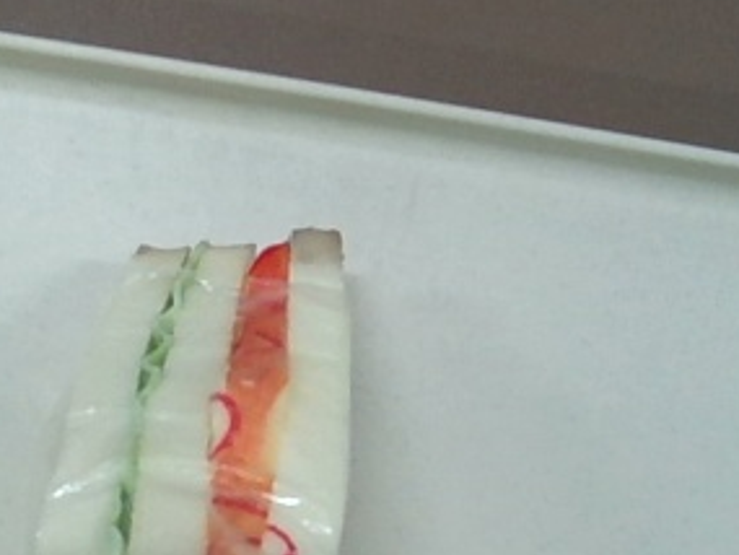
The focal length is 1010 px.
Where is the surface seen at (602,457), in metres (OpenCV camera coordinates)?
(0.056, 0.044, 0.248)

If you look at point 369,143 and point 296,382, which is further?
point 369,143

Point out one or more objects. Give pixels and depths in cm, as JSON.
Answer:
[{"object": "sandwich", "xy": [198, 540], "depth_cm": 13.7}]

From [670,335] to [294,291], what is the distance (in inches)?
4.58

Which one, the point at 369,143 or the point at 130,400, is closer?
the point at 130,400

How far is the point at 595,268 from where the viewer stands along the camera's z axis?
254 mm

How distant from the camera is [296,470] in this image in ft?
0.487

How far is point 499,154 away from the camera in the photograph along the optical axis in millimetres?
255

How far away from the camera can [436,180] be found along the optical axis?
25.1 centimetres

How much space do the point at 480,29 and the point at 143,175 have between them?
3.51 inches

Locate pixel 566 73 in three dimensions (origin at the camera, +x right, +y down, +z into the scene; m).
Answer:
(0.047, -0.048, 0.261)

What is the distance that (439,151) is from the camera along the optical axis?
0.252 metres

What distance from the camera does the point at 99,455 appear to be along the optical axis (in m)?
0.145

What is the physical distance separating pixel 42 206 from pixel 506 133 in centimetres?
11.1

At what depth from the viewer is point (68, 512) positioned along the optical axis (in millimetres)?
139

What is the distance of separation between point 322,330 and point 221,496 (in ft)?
0.127

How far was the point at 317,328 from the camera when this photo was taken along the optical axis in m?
0.171

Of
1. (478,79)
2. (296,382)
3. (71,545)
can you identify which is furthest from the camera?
(478,79)
